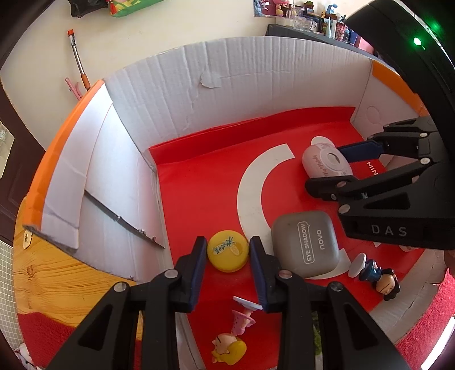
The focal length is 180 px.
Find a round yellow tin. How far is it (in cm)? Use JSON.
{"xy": [227, 250], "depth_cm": 11.4}
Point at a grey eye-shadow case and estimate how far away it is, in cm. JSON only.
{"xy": [306, 245], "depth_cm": 10.4}
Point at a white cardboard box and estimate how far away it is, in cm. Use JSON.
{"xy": [227, 85], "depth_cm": 12.5}
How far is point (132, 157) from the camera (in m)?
0.120
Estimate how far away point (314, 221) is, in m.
0.111
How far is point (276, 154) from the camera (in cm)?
16.6
